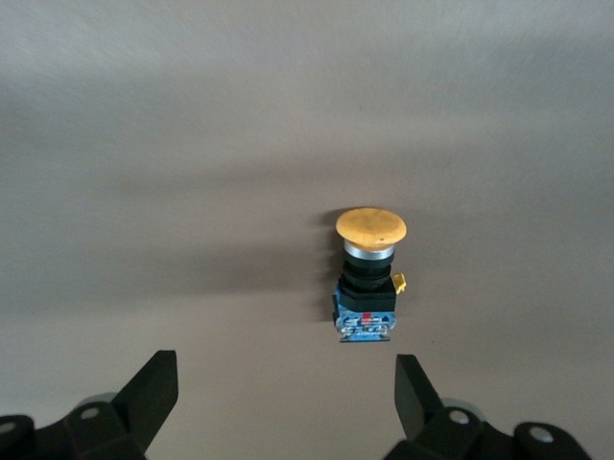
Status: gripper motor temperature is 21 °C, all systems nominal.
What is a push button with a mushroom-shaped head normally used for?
Operating a switch on equipment by hand
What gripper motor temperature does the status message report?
21 °C
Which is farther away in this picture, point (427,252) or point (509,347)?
Point (509,347) is further.
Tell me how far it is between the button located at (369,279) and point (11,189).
They're about 8.3 inches apart.
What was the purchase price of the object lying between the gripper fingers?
The purchase price cannot be determined from the photo.
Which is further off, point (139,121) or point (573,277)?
I'd go with point (573,277).
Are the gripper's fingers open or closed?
The gripper's fingers are open.
